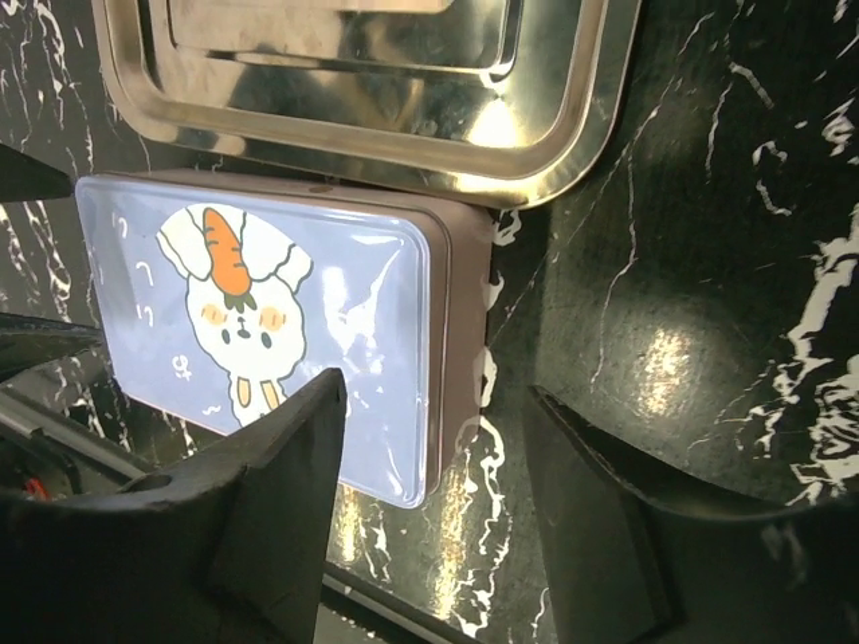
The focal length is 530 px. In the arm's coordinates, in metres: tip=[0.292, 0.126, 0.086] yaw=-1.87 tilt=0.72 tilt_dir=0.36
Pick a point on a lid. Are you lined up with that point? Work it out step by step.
Lid: pixel (234, 295)
Where the gripper would land if lowered vertically: (521, 321)
Error right in the picture ≈ -0.107 m
Error up in the picture ≈ 0.010 m
Picture right, in the arm's axes = (cos(yaw), sin(yaw)) = (cos(-1.87), sin(-1.87)) = (-0.295, -0.956)
Picture up, in the arm's axes = (-sin(yaw), cos(yaw)) = (0.956, -0.295)
Move = error right · picture right + error up · picture up = -0.107 · (-0.295, -0.956) + 0.010 · (0.956, -0.295) = (0.041, 0.099) m
New position = tip + move = (0.292, 0.126) + (0.041, 0.099) = (0.333, 0.225) m
Distance to move = √(0.041² + 0.099²) = 0.107 m
Lined up (within 0.02 m)? 0.107 ≥ 0.02, so no
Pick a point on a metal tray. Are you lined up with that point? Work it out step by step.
Metal tray: pixel (502, 137)
Where the gripper would land if lowered vertically: (521, 321)
Error right in the picture ≈ -0.009 m
Error up in the picture ≈ 0.071 m
Picture right, in the arm's axes = (cos(yaw), sin(yaw)) = (cos(-1.87), sin(-1.87)) = (-0.295, -0.956)
Picture up, in the arm's axes = (-sin(yaw), cos(yaw)) = (0.956, -0.295)
Move = error right · picture right + error up · picture up = -0.009 · (-0.295, -0.956) + 0.071 · (0.956, -0.295) = (0.071, -0.012) m
New position = tip + move = (0.292, 0.126) + (0.071, -0.012) = (0.363, 0.114) m
Distance to move = √(0.071² + (-0.012)²) = 0.072 m
Lined up (within 0.02 m)? 0.072 ≥ 0.02, so no
